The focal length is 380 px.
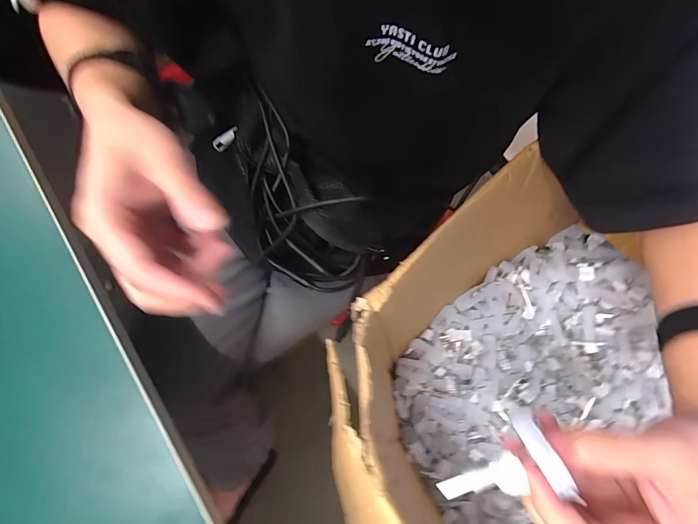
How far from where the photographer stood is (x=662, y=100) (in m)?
0.251

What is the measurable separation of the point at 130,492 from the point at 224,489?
0.151 m

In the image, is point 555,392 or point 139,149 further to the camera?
point 555,392

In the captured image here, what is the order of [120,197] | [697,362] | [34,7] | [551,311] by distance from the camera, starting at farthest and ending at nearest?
[551,311] → [34,7] → [697,362] → [120,197]

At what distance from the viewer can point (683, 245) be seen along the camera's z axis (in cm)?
27.2

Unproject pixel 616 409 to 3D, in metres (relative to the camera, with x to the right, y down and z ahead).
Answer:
(0.335, 0.186, 0.482)

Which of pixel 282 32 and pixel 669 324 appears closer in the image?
pixel 669 324

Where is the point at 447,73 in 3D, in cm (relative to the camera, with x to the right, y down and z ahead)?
(9.8, -18.7, 38.1)

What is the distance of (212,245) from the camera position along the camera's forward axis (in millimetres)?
253

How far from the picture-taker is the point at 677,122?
0.245 m

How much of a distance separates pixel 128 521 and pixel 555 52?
2.611ft

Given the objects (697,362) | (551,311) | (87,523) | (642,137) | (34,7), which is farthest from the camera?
(87,523)

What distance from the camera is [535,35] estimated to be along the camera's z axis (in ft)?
1.024

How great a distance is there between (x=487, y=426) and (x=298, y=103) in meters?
0.468

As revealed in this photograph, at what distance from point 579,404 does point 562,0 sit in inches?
18.32

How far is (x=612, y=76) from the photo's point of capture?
277 millimetres

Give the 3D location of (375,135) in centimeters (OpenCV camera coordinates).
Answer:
(2.9, -14.1, 42.6)

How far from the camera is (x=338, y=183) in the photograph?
42.9 centimetres

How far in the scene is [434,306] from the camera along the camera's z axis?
1.664ft

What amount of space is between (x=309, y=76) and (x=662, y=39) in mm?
290

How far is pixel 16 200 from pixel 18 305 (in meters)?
0.186

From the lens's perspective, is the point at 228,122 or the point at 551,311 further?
the point at 551,311

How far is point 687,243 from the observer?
0.269 metres
